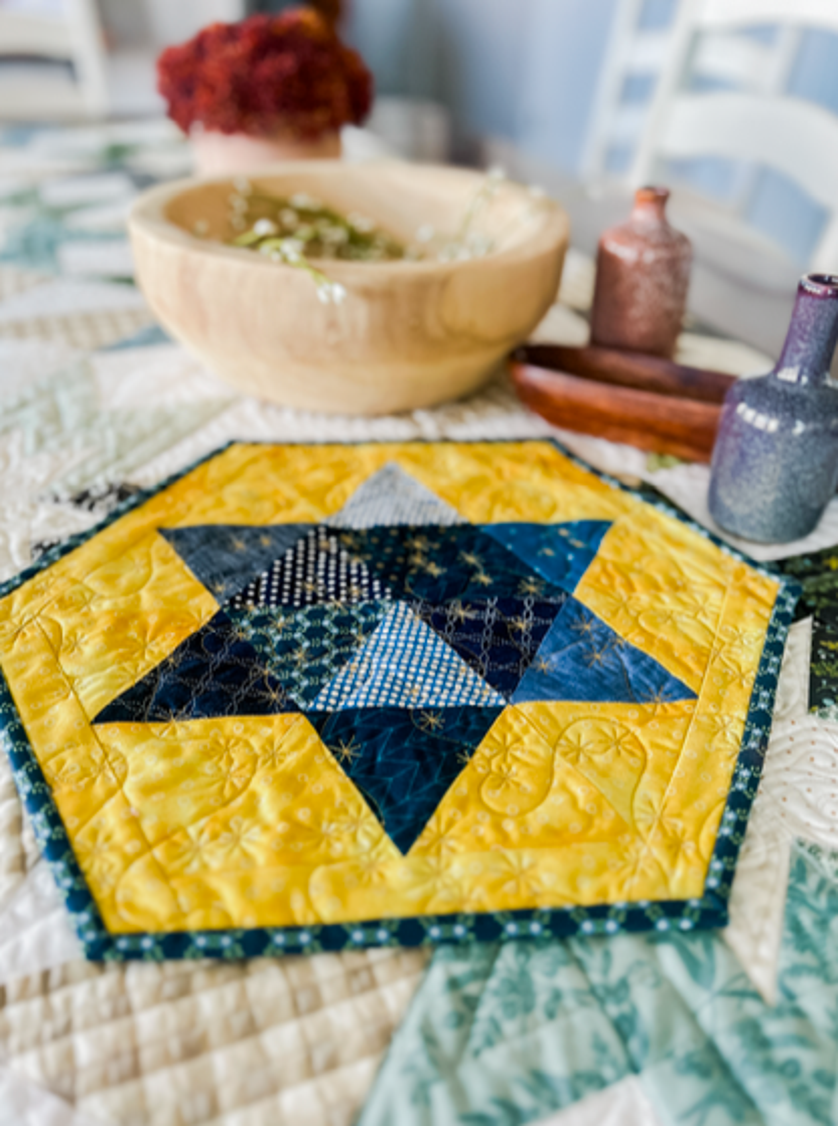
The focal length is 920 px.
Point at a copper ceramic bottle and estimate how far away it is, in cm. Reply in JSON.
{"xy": [641, 280], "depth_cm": 59.3}
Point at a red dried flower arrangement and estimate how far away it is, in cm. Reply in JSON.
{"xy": [266, 77], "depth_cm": 79.4}
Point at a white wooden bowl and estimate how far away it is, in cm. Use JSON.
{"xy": [379, 307], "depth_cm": 52.4}
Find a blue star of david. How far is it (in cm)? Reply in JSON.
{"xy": [395, 635], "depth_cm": 44.3}
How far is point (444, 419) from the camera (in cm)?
62.0
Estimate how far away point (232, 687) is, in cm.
41.6
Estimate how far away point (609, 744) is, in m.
0.40
